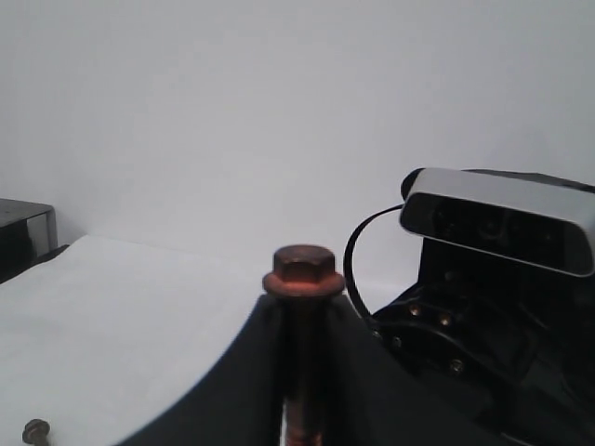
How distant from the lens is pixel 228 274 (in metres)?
0.694

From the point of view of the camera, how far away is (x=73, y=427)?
391 mm

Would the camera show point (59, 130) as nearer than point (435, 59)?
No

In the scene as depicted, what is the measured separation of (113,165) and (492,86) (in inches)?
22.54

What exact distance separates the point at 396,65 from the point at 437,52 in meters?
0.052

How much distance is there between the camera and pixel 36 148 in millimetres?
769

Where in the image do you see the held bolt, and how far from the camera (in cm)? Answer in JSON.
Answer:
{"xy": [300, 279], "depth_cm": 10.4}

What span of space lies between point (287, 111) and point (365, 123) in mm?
112

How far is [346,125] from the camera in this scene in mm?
641

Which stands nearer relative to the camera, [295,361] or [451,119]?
[295,361]

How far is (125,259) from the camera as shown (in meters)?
0.720

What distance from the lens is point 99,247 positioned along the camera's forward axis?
76.1cm

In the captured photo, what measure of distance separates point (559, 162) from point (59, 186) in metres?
0.760

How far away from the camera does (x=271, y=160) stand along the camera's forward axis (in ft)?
2.230

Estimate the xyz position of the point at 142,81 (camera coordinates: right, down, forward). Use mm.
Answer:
(-232, -183, 691)

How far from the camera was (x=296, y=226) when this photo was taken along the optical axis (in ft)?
2.305

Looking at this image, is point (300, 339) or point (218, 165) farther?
point (218, 165)

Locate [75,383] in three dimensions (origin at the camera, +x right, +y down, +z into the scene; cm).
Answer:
(-21.3, 17.2, 44.4)
